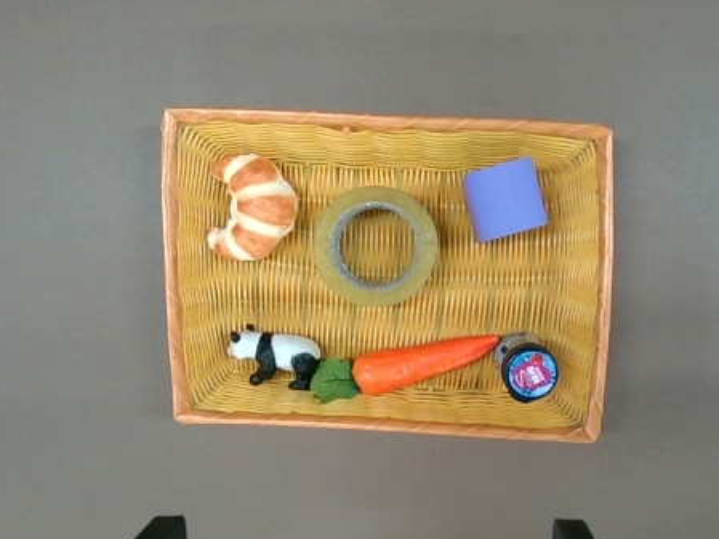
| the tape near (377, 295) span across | 11 cm |
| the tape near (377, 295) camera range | 57 cm |
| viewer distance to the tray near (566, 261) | 59 cm |
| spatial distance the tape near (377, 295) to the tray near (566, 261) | 18 cm |
